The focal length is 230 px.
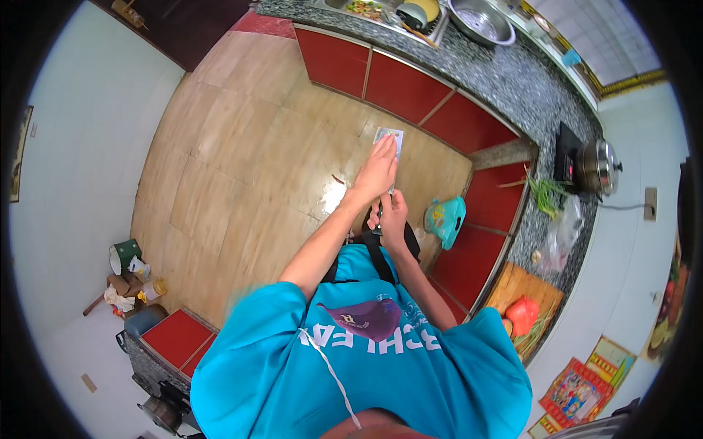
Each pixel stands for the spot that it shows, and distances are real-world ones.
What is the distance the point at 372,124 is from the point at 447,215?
2.411ft

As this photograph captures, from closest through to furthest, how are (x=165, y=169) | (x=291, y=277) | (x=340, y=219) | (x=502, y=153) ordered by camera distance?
(x=291, y=277), (x=340, y=219), (x=502, y=153), (x=165, y=169)

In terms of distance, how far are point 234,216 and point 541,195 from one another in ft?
5.622

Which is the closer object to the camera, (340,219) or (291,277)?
(291,277)

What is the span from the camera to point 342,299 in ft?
1.271

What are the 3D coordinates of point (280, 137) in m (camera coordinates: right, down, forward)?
(-0.461, -0.498, 1.332)

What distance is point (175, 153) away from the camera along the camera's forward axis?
4.258 feet

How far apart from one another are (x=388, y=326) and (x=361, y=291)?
0.120 meters

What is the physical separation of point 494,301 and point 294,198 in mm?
1235

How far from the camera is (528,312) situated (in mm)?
598

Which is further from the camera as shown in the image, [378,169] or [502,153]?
[502,153]

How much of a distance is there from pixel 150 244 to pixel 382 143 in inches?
80.72

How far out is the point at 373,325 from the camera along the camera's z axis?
0.318 meters

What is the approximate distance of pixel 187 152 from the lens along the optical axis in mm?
1309

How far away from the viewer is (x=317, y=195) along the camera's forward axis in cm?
139.9

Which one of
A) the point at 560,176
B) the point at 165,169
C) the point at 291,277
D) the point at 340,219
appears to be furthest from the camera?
the point at 165,169

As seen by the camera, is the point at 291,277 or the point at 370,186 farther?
the point at 370,186

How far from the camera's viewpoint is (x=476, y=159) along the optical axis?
128.2cm

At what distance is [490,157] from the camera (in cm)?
113.8

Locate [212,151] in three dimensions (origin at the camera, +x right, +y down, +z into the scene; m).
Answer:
(-0.992, -0.453, 1.317)

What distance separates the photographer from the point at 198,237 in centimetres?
139.0

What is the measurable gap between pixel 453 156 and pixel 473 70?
756mm

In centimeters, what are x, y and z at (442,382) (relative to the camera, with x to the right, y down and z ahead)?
(10.3, 19.2, 18.8)
